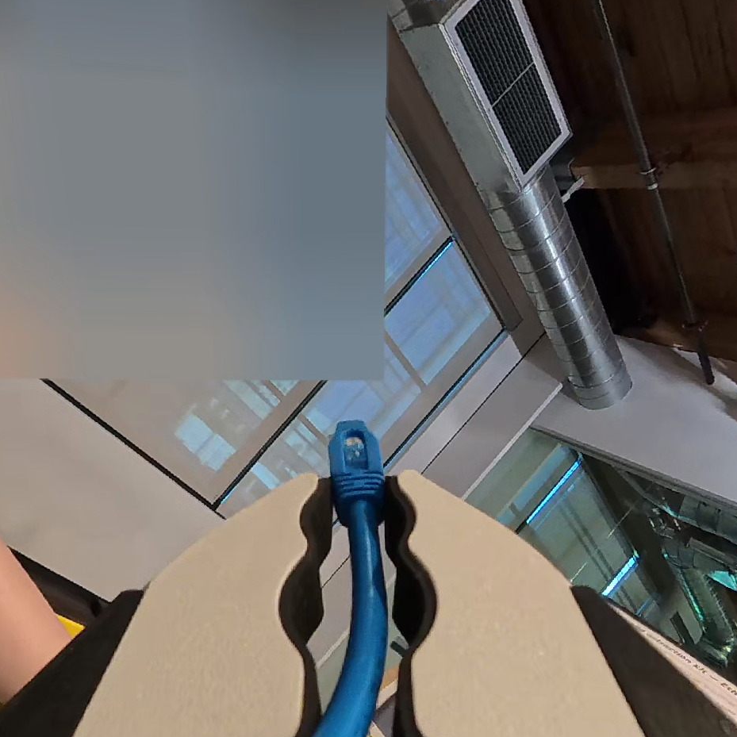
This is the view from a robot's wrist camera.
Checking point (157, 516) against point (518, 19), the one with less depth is point (518, 19).
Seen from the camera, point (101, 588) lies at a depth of 10.1 feet.
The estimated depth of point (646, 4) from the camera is 9.5 feet.
